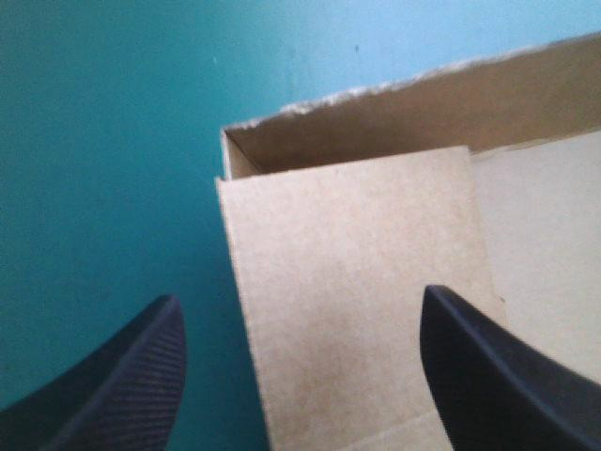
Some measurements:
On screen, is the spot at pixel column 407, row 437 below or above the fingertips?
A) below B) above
A
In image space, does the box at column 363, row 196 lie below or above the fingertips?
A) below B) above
B
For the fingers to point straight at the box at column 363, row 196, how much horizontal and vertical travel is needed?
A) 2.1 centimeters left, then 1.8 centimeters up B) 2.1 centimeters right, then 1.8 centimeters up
B
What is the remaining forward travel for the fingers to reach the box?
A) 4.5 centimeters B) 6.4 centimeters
A
